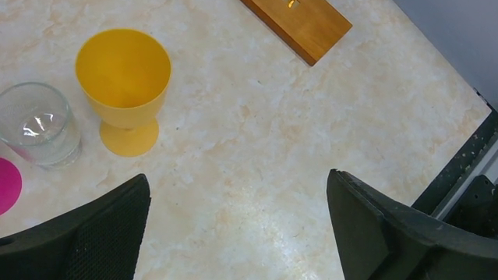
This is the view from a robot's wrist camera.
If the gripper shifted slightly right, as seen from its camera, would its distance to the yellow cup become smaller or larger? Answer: larger
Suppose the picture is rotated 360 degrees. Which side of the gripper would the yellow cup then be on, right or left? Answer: left
